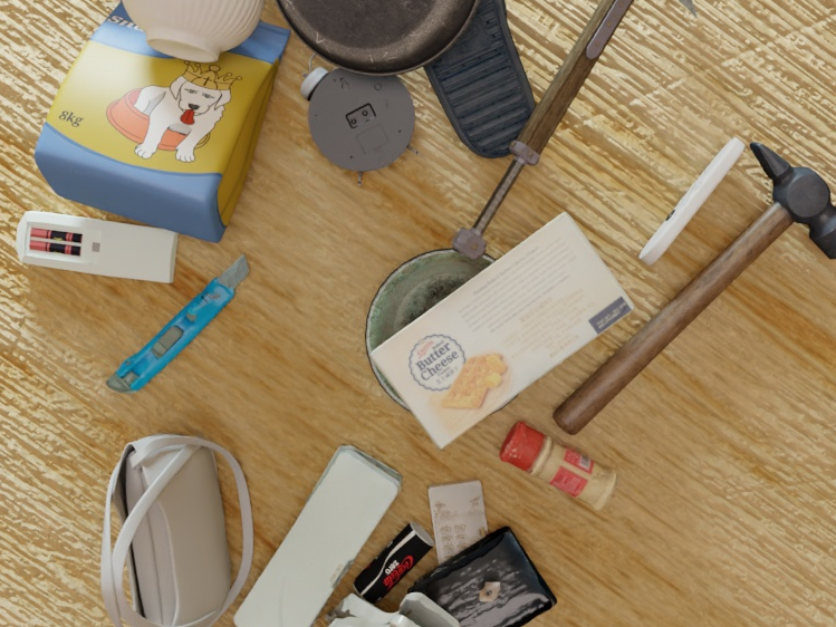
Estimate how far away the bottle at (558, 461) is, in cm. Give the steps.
Edges: (505, 437), (612, 494)
Actual span: about 11.1 cm
Apparent span = sqrt((612 - 505)^2 + (494 - 437)^2) = 121 px
Focal length: about 1020 px
Distance from the camera = focal length * actual span / apparent span = 1020 * 11.1 / 121 = 93.6 cm
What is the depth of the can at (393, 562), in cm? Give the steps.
Edges: (425, 530), (360, 597)
Actual span: about 8.7 cm
Apparent span = sqrt((425 - 360)^2 + (597 - 530)^2) = 93 px
Distance from the camera = focal length * actual span / apparent span = 1020 * 8.7 / 93 = 95.4 cm
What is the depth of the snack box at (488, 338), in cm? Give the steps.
Edges: (404, 403), (602, 258)
Actual span: about 21.2 cm
Apparent span = sqrt((602 - 404)^2 + (403 - 258)^2) = 245 px
Distance from the camera = focal length * actual span / apparent span = 1020 * 21.2 / 245 = 88.3 cm
